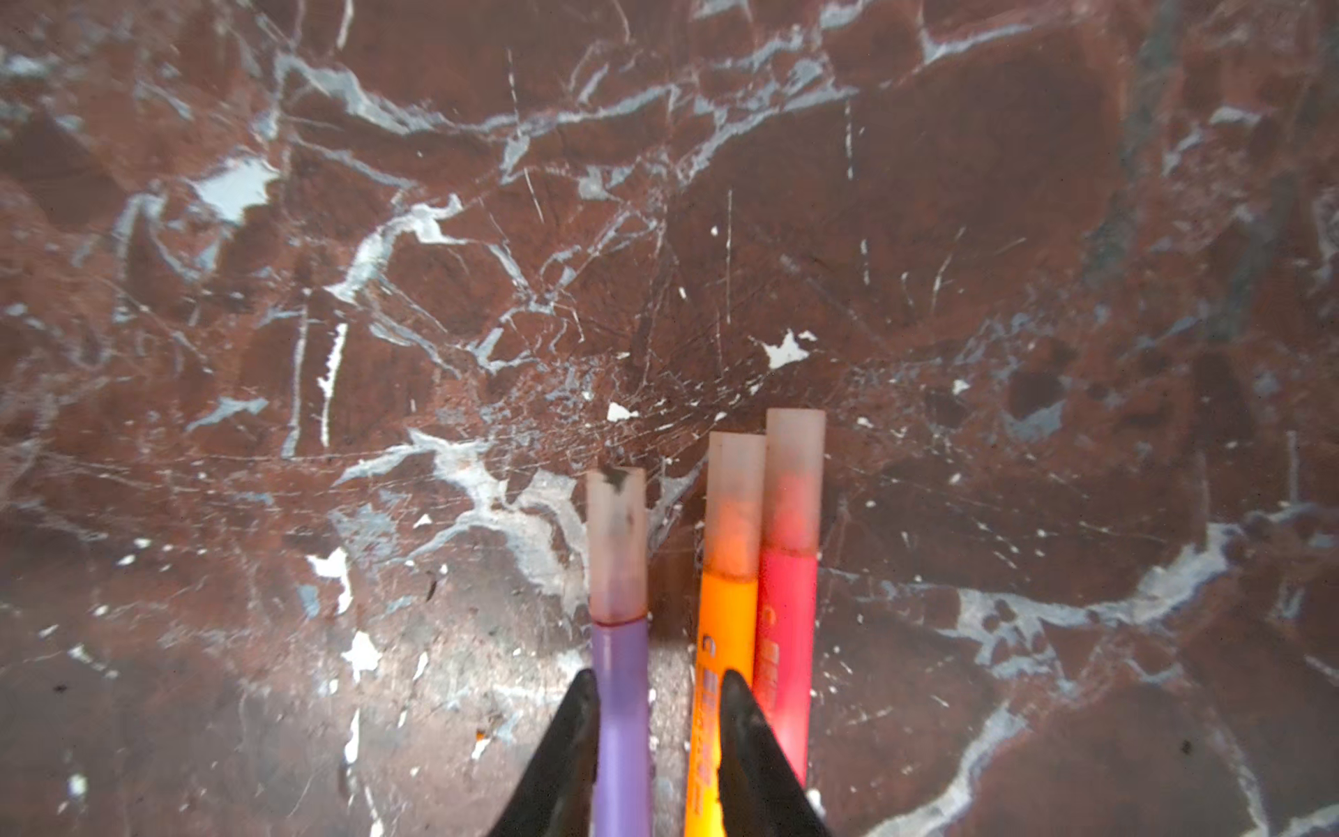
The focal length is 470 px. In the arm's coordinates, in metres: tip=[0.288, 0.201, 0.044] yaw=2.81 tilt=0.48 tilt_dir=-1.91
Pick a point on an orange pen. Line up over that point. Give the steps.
Orange pen: pixel (727, 612)
Where the gripper would land: (646, 642)
Offset right in the picture ≈ 0.021 m
Offset up in the picture ≈ 0.005 m
Picture right, in the arm's axes = (cos(yaw), sin(yaw)) = (cos(2.81), sin(2.81)) = (-0.946, 0.326)
Picture up, in the arm's axes = (-sin(yaw), cos(yaw)) = (-0.326, -0.946)
Move = offset right · picture right + offset up · picture up = 0.021 · (-0.946, 0.326) + 0.005 · (-0.326, -0.946) = (-0.021, 0.002) m
Target = tip + move = (0.288, 0.201) + (-0.021, 0.002) = (0.267, 0.203) m
Length of the move = √((-0.021)² + 0.002²) = 0.021 m
Lined up already (within 0.02 m)? 0.021 ≥ 0.02, so no
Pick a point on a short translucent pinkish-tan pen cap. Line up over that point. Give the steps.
Short translucent pinkish-tan pen cap: pixel (616, 562)
Where the gripper would land: (646, 642)
Offset right in the picture ≈ -0.007 m
Offset up in the picture ≈ 0.019 m
Picture right, in the arm's axes = (cos(yaw), sin(yaw)) = (cos(2.81), sin(2.81)) = (-0.946, 0.326)
Picture up, in the arm's axes = (-sin(yaw), cos(yaw)) = (-0.326, -0.946)
Move = offset right · picture right + offset up · picture up = -0.007 · (-0.946, 0.326) + 0.019 · (-0.326, -0.946) = (0.000, -0.020) m
Target = tip + move = (0.288, 0.201) + (0.000, -0.020) = (0.288, 0.181) m
Length of the move = √(0.000² + (-0.020)²) = 0.02000 m
Lined up already (within 0.02 m)? 0.02000 ≥ 0.02, so no
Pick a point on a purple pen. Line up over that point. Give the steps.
Purple pen: pixel (621, 722)
Where the gripper would land: (646, 642)
Offset right in the picture ≈ -0.006 m
Offset up in the picture ≈ -0.017 m
Picture right, in the arm's axes = (cos(yaw), sin(yaw)) = (cos(2.81), sin(2.81)) = (-0.946, 0.326)
Picture up, in the arm's axes = (-sin(yaw), cos(yaw)) = (-0.326, -0.946)
Move = offset right · picture right + offset up · picture up = -0.006 · (-0.946, 0.326) + (-0.017) · (-0.326, -0.946) = (0.011, 0.014) m
Target = tip + move = (0.288, 0.201) + (0.011, 0.014) = (0.299, 0.215) m
Length of the move = √(0.011² + 0.014²) = 0.018 m
Lined up already (within 0.02 m)? 0.018 < 0.02, so yes
